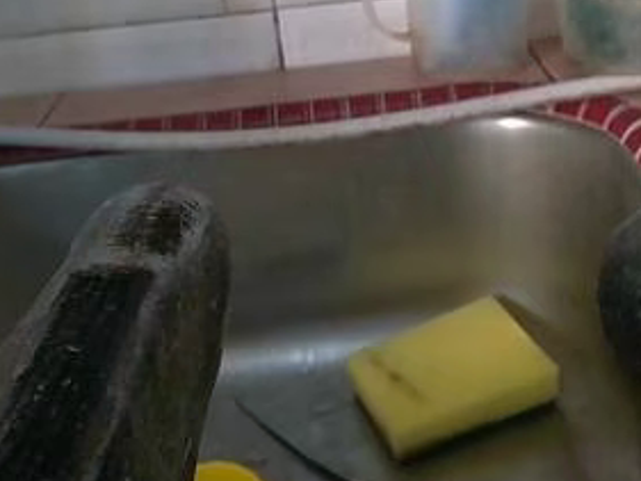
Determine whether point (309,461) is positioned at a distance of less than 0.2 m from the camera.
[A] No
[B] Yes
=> A
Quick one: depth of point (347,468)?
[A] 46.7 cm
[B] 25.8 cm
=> A
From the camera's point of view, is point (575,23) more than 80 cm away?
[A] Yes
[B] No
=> B
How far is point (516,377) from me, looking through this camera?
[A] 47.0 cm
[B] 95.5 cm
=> A
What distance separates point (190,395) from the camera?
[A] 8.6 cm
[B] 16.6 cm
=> A
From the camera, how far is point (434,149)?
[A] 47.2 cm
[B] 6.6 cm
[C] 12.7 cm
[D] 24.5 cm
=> A
